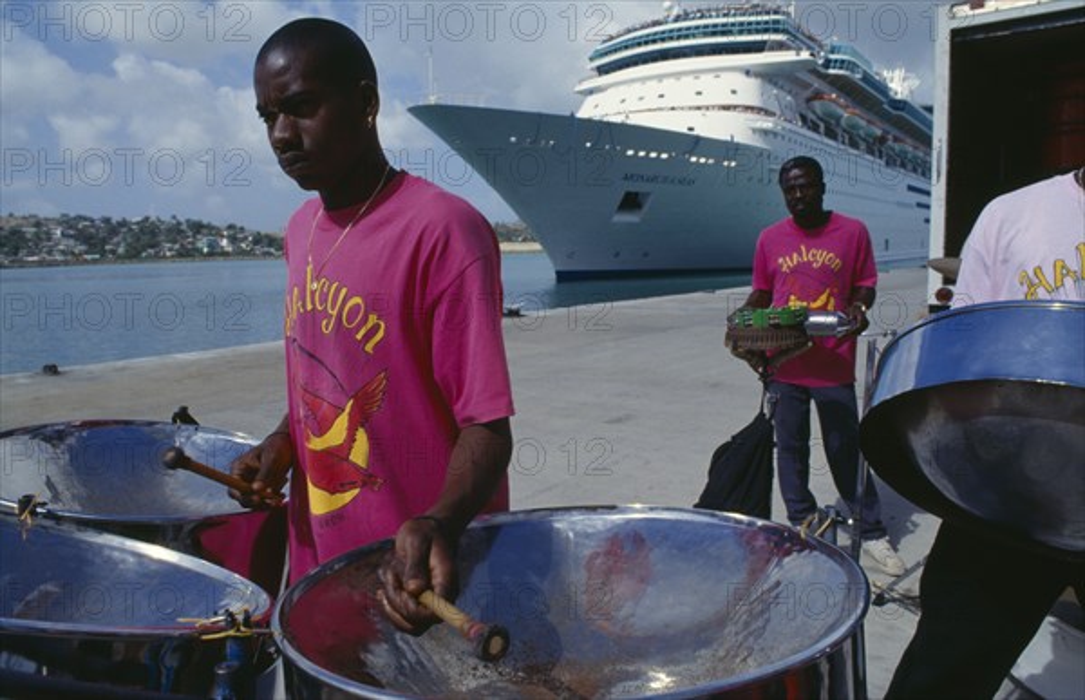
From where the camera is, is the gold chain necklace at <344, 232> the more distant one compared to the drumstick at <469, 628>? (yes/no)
Yes.
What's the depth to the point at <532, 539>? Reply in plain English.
2.11 metres from the camera.
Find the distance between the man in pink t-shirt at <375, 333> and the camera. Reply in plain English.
It's 2.11 metres away.
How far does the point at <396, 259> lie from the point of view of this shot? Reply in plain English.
About 2.09 metres from the camera.
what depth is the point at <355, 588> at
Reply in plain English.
1.93 metres from the camera.
